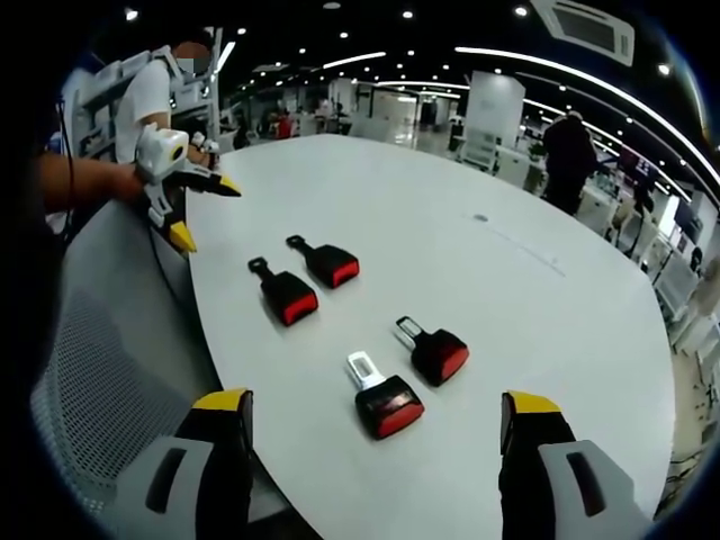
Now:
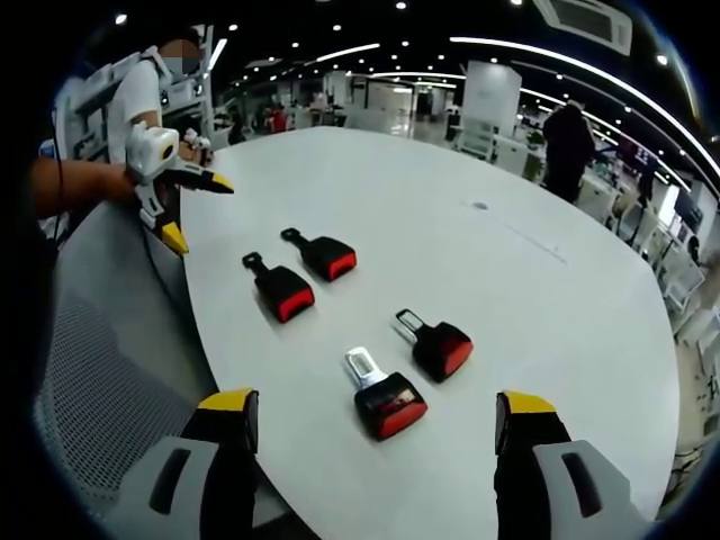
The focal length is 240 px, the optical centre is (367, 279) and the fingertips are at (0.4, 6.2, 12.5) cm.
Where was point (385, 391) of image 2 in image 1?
[384, 392]
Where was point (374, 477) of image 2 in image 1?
[372, 475]
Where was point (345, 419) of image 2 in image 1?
[346, 419]
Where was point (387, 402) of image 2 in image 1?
[386, 403]
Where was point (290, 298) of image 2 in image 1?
[295, 303]
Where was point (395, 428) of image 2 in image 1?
[393, 428]
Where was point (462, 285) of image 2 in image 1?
[461, 294]
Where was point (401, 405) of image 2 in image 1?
[399, 406]
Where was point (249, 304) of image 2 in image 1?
[254, 307]
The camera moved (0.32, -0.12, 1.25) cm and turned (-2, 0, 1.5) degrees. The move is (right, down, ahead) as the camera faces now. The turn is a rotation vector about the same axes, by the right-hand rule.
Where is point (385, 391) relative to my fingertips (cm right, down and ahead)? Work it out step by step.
Same point in image 1: (384, 392)
Lens distortion: too large to triangulate
Estimated depth ≈ 18.9 cm
Right of the camera ≈ 1.6 cm
Down from the camera ≈ 9.6 cm
Offset = (right, down, depth) − fingertips = (1.6, 9.6, 18.9) − (0.4, 6.2, 12.5) = (1.2, 3.4, 6.4) cm
Between the fingers? no
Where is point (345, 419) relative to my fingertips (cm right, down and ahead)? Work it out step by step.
Same point in image 1: (346, 419)
Lens distortion: too large to triangulate
Estimated depth ≈ 19.2 cm
Right of the camera ≈ -1.9 cm
Down from the camera ≈ 12.8 cm
Offset = (right, down, depth) − fingertips = (-1.9, 12.8, 19.2) − (0.4, 6.2, 12.5) = (-2.3, 6.6, 6.7) cm
Between the fingers? no
